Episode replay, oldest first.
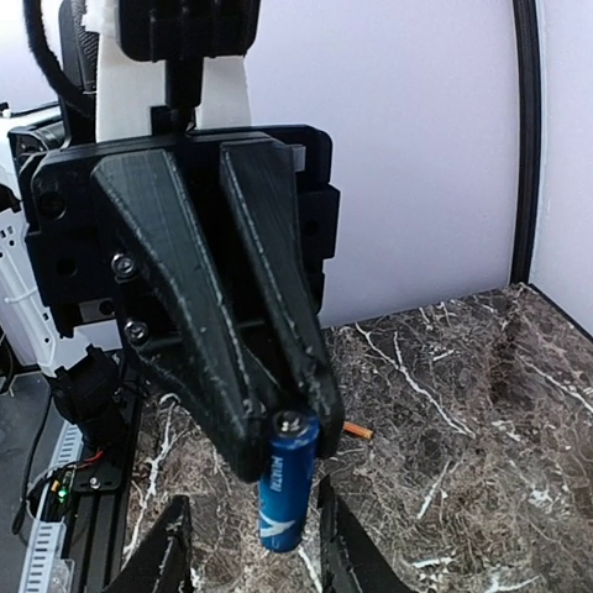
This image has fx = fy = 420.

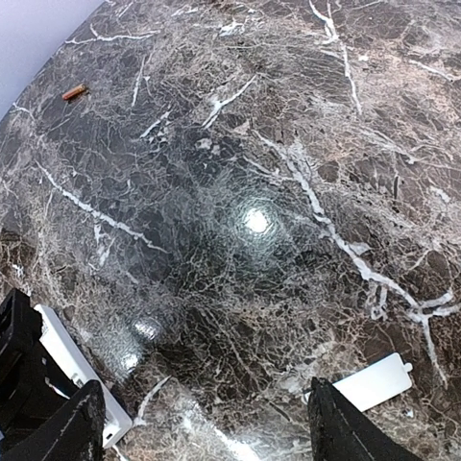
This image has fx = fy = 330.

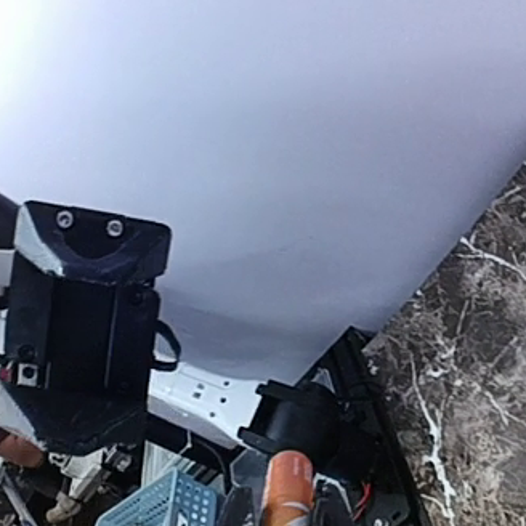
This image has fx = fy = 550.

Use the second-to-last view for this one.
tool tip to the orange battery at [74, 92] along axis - 39.8 cm
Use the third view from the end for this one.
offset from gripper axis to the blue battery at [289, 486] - right by 0.6 cm, up by 2.6 cm
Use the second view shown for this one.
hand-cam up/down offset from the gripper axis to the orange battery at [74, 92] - up by 8.6 cm
